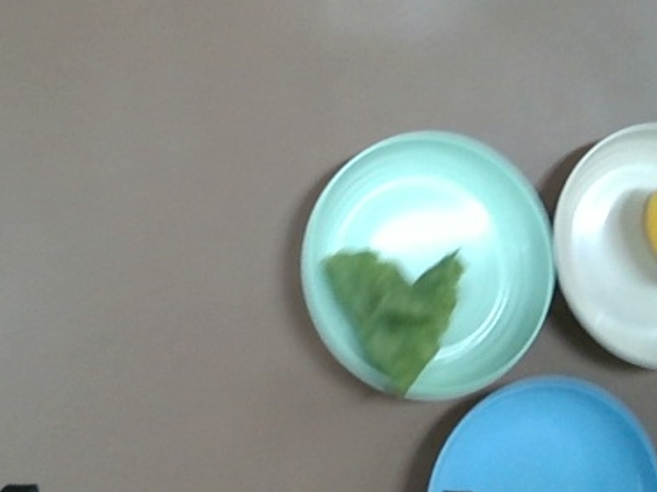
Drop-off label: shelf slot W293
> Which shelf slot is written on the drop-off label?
W293
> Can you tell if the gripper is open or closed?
No, too little of it shows
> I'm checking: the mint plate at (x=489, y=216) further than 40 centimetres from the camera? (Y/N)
Y.
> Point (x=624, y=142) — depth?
59.2 centimetres or so.
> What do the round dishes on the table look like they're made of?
They look like they're made of smooth, slightly shiny plastic.
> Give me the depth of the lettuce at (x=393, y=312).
I'd estimate 50.8 centimetres.
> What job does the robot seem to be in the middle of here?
Possibly sorting food items onto plates
